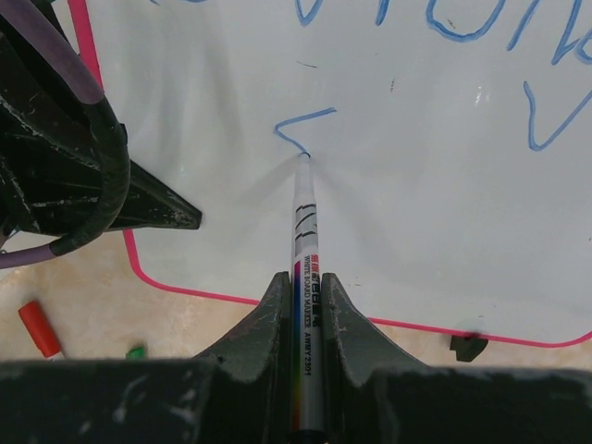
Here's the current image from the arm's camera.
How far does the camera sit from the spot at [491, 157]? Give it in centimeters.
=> roughly 18.0 centimeters
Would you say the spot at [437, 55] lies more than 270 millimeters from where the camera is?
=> no
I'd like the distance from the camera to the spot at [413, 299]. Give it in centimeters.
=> roughly 27.7 centimeters
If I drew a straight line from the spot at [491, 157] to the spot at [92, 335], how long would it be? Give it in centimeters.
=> roughly 29.9 centimeters
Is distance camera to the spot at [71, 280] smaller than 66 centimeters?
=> yes
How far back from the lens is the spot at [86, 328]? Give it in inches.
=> roughly 12.1 inches
